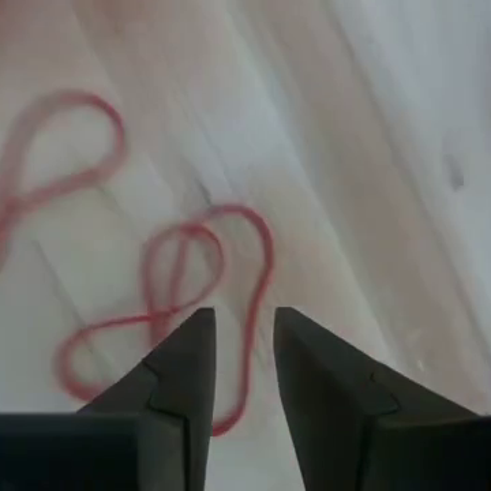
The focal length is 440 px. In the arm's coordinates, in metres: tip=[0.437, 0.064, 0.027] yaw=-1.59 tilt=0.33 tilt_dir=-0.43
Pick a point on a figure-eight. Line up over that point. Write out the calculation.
Figure-eight: pixel (173, 307)
Where the gripper would land: (221, 296)
Error right in the picture ≈ -0.016 m
Error up in the picture ≈ -0.003 m
Picture right, in the arm's axes = (cos(yaw), sin(yaw)) = (cos(-1.59), sin(-1.59)) = (-0.019, -1.000)
Picture up, in the arm's axes = (-sin(yaw), cos(yaw)) = (1.000, -0.019)
Move = error right × picture right + error up × picture up = -0.016 × (-0.019, -1.000) + (-0.003) × (1.000, -0.019) = (-0.003, 0.016) m
Target = tip + move = (0.437, 0.064) + (-0.003, 0.016) = (0.434, 0.080) m
Length of the move = √((-0.003)² + 0.016²) = 0.016 m
Lined up before moving (within 0.02 m)? 0.016 < 0.02, so yes
